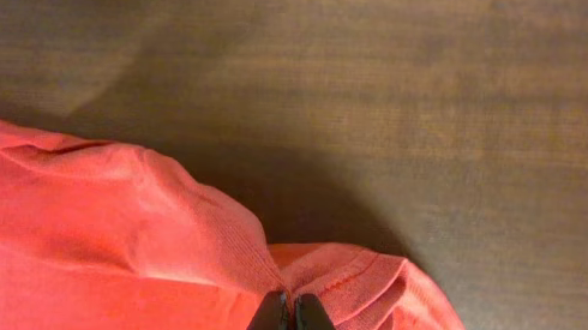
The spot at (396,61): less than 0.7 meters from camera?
Yes.
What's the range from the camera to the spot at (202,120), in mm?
It's roughly 286 millimeters from the lens.
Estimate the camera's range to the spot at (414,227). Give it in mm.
Approximately 275 millimeters.
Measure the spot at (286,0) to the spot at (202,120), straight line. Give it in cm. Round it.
About 11 centimeters apart.
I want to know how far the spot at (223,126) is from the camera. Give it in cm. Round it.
That's 28 centimeters.
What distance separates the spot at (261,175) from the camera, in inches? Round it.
Its depth is about 11 inches.
